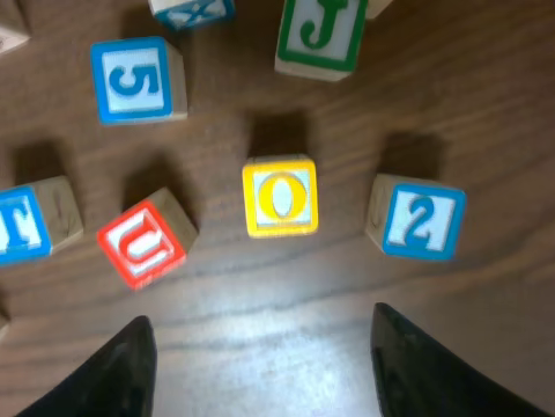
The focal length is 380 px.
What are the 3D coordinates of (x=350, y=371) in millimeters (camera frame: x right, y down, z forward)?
(40, 88, 207)

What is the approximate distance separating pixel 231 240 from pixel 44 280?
4.09 inches

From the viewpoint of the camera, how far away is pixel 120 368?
7.1 centimetres

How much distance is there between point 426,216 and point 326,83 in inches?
2.88

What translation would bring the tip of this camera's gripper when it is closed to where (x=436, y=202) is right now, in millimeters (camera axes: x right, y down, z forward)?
(70, -37, 60)

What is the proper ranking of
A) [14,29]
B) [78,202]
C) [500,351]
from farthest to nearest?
[500,351] → [78,202] → [14,29]

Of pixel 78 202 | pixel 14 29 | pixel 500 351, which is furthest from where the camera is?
pixel 500 351

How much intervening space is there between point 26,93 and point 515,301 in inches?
10.42

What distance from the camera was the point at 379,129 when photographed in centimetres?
17.9

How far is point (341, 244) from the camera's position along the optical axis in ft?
0.63

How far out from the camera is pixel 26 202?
0.15m

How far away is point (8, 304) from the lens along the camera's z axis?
0.20 metres

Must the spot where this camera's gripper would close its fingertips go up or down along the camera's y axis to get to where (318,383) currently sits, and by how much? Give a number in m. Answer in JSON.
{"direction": "down", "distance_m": 0.062}

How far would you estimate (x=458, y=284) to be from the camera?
19.7 centimetres

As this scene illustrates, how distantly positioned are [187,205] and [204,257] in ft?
0.09

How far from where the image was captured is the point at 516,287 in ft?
0.65

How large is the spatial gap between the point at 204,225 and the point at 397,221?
9.1 cm

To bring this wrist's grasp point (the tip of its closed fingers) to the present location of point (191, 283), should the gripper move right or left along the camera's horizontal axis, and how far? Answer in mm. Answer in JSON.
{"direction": "left", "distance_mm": 39}

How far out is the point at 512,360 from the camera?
0.21 meters

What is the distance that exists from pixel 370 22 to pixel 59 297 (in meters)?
0.21

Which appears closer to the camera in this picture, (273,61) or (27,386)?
(273,61)

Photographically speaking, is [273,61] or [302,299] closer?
[273,61]

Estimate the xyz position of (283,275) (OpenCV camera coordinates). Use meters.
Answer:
(0.003, 0.034, 0.194)

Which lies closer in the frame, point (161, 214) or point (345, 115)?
point (161, 214)

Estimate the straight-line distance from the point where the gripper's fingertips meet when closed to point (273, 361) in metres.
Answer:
0.12

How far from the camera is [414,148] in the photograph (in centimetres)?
18.1

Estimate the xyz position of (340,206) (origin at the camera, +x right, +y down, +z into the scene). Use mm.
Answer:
(31, -1, 187)
